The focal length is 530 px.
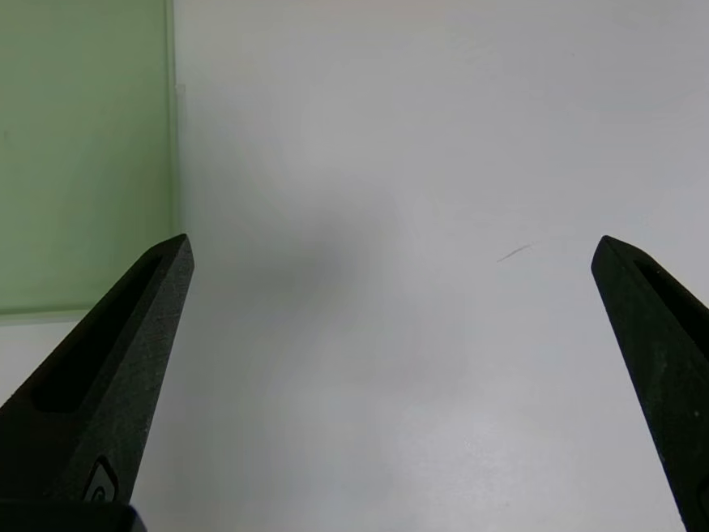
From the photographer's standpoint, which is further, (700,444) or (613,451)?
(613,451)

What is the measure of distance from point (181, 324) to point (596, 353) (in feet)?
0.812

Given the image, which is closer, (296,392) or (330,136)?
(296,392)

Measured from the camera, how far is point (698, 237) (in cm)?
32.4

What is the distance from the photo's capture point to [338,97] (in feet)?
1.085

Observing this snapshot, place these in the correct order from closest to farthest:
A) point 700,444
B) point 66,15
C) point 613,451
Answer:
point 700,444 < point 613,451 < point 66,15

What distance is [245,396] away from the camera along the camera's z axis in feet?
1.000

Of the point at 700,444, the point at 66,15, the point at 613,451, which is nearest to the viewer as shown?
the point at 700,444

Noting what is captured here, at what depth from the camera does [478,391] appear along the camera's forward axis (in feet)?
1.011

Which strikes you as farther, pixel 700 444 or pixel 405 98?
pixel 405 98

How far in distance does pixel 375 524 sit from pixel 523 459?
0.305 feet

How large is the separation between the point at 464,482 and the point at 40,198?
0.999ft

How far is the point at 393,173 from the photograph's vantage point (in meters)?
0.325

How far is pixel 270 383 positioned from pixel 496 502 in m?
0.147

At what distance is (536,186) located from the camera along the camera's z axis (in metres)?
0.325

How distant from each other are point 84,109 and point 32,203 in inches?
2.60

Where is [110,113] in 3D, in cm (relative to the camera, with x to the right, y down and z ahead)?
(-15.2, -9.5, 32.5)

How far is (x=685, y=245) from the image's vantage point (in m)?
0.323

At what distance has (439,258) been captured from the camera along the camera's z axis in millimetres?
318

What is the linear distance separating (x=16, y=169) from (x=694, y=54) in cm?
43.3

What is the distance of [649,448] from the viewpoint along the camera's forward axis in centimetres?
30.6

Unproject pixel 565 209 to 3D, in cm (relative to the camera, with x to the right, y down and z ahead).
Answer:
(12.9, -3.4, 32.4)

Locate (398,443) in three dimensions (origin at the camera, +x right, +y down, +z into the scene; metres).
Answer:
(0.025, 0.103, 0.303)
